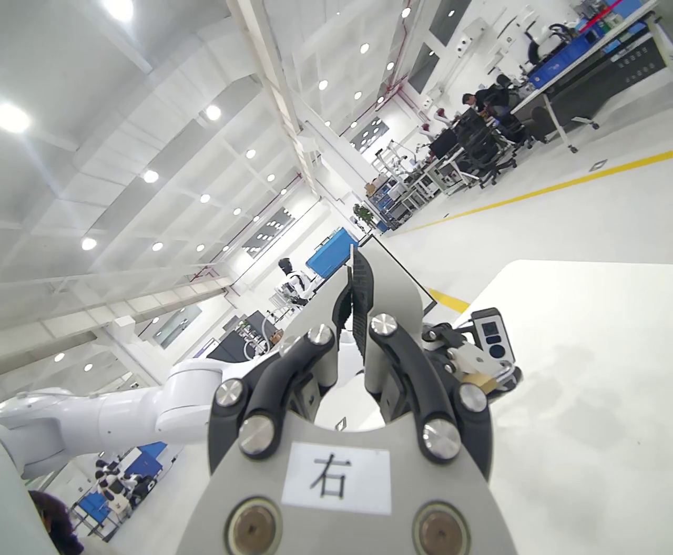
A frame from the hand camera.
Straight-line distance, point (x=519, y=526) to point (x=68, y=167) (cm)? Just about 402 centimeters.
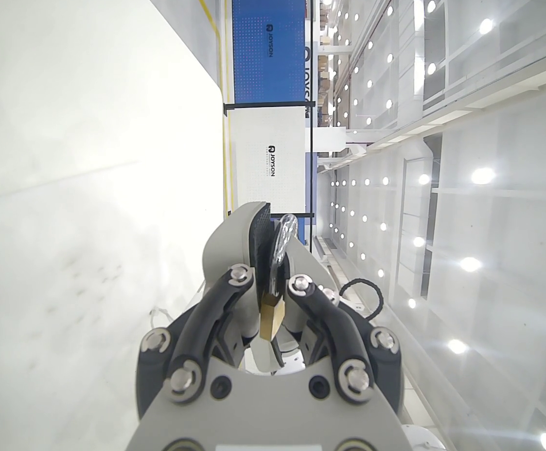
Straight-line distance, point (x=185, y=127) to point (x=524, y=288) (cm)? Just about 465 centimeters.
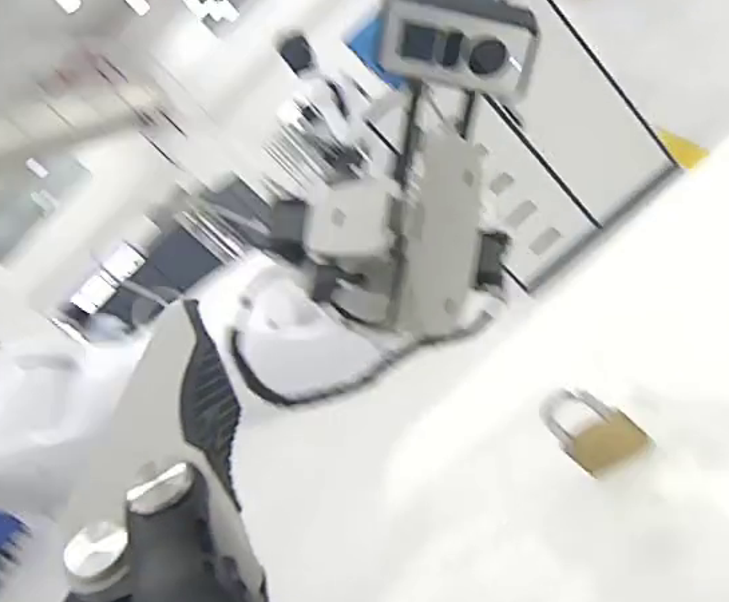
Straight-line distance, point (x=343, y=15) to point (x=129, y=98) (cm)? Just about 241 centimeters.
